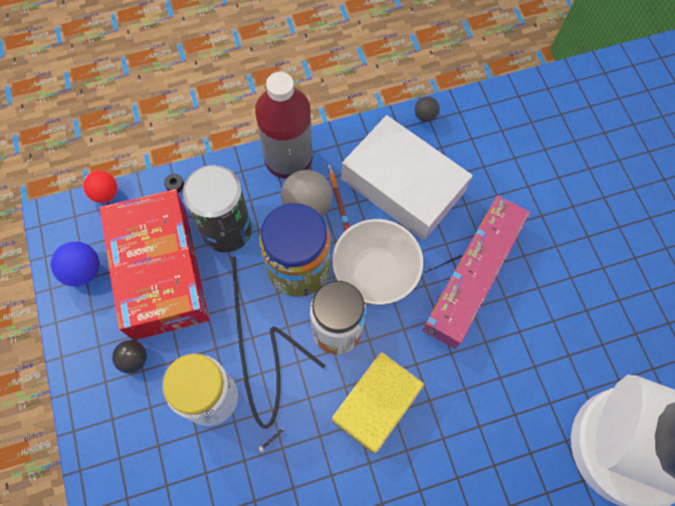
### Could you estimate how far the pen at 339,199 is from the camera, in centimeters?
The pen at 339,199 sits about 83.8cm away.

### How far into the scene is the jar at 338,316, counting from the camera, in centimeters?
It's roughly 66.8cm from the lens.

### How far back from the lens is the bottle at 284,127, in centimeters?
74.1cm, roughly.

### If you measured straight from the gear at 172,180 to the bottle at 284,127 with a ruler, what would you get, in centimeters?
19.8cm or so.

### How far from the camera would you say the gear at 172,180 is, in centimeters?
Close to 84.5cm.

### In this image, is the spot at pixel 478,71 over 100cm away from the camera?
yep

